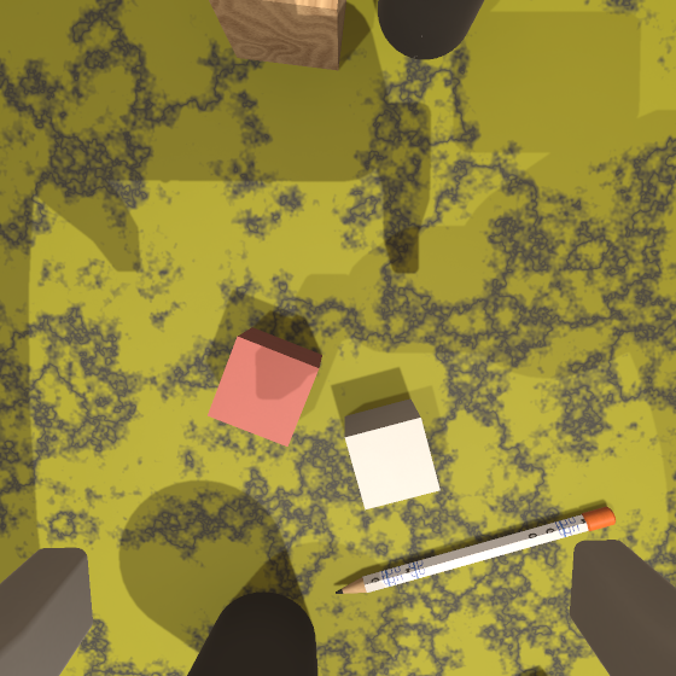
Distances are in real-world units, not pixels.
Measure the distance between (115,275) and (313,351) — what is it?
0.300 ft

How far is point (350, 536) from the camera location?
0.793 ft

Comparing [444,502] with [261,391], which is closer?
[261,391]

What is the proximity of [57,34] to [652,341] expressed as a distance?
0.921 ft

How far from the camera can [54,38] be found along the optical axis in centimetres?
21.7

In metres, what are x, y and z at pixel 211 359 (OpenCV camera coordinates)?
(-0.055, 0.009, 0.232)

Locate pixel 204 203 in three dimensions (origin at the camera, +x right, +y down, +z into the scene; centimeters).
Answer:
(-5.6, -5.7, 22.4)

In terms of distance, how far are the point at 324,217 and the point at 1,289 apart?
0.469ft

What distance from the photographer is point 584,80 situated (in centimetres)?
21.7

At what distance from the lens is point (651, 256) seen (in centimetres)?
22.5

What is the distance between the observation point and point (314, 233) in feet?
0.739

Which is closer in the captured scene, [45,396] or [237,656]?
[237,656]

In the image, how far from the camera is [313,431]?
0.236 m

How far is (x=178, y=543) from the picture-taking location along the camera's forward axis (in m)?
0.243

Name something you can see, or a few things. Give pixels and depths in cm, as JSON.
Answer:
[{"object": "pencil", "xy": [483, 551], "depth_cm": 23.4}, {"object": "cube", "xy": [390, 454], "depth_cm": 20.5}]

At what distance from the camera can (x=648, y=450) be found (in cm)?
23.6

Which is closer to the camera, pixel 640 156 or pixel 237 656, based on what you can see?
pixel 237 656

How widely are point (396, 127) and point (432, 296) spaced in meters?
0.072
